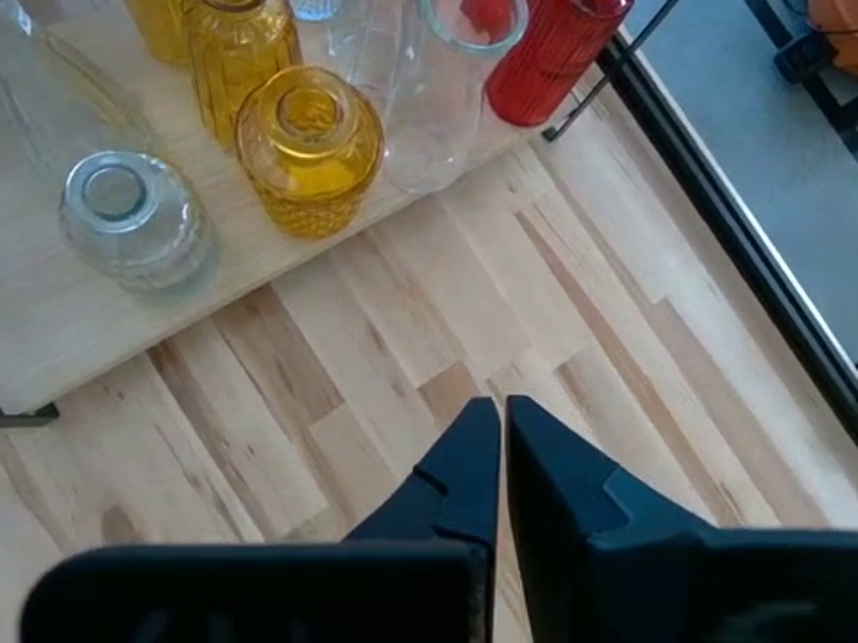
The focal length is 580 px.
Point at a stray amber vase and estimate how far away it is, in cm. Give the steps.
Pixel: (310, 127)
Endpoints: (251, 181), (377, 118)
Apparent size = sqrt((377 - 251)^2 + (181 - 118)^2) = 141 px
Physical size: about 7.0 cm
Distance from the camera = focal length * physical size / apparent size = 580 * 7.0 / 141 = 28.8 cm
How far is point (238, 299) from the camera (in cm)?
34.8
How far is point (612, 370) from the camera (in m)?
0.435
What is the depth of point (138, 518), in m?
0.348
